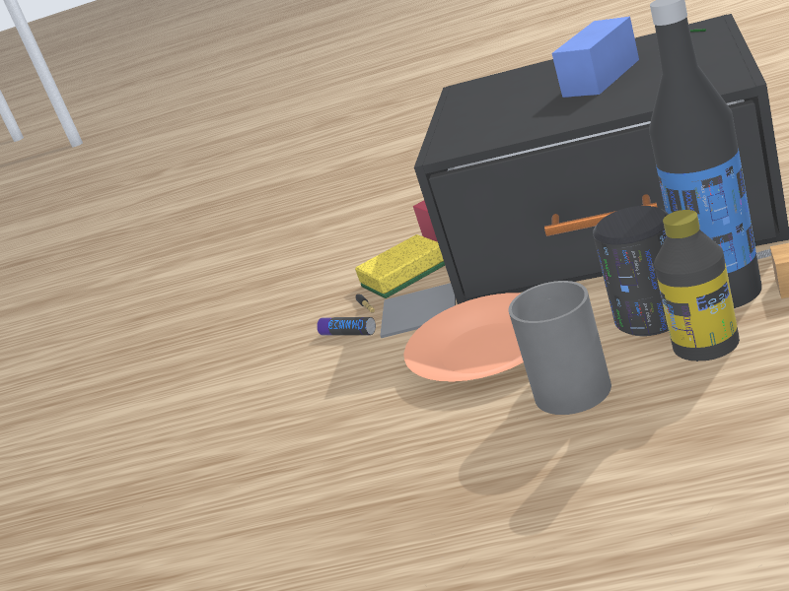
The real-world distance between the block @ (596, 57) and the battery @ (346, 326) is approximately 0.41 m.
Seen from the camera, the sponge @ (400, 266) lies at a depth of 1.28 m.
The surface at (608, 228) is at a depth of 1.00 m.
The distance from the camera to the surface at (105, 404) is 1.26 m.
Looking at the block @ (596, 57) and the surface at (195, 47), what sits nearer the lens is the block @ (596, 57).
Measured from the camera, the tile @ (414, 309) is 1.22 m away.
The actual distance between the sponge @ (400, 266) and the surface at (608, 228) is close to 0.34 m.
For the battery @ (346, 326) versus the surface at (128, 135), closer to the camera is the battery @ (346, 326).
